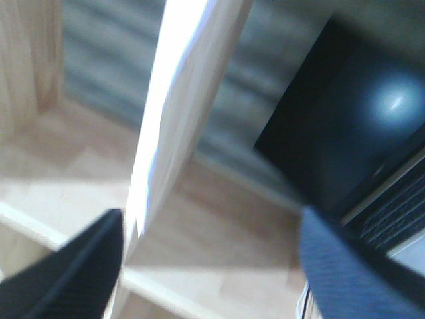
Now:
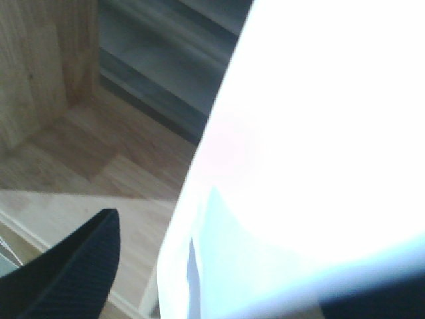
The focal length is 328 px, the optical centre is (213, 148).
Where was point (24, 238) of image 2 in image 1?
[9, 221]
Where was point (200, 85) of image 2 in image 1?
hidden
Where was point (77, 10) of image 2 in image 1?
[46, 30]
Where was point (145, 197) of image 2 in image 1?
[112, 181]
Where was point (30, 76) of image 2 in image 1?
[9, 85]
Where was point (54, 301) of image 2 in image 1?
on the gripper
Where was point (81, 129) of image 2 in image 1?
[51, 131]
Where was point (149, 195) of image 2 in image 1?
[115, 180]
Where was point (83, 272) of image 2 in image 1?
on the gripper
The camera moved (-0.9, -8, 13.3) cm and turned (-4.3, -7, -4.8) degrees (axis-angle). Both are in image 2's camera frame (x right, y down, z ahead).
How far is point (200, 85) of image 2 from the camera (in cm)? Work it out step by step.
In image 1: hidden, so can't triangulate
Depth by eye ≈ 67.8 cm
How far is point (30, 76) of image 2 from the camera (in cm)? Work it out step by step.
In image 1: (9, 85)
Lens distortion: small
Corrected for the turn = (9, 85) rotated by (4.3, 7, 4.8) degrees = (64, 49)
Disparity in x = 64 − 30 = 34 px
Pixels from centre = 64 − 213 = -149 px
Depth = (focal length × move right − pixels from centre × move ahead) / disparity = (328 × (-0.9) − (-149) × 13.3) / 34 = (-295.2 − (-1981.7)) / 34 = 1686.5 / 34 = 49.6 cm
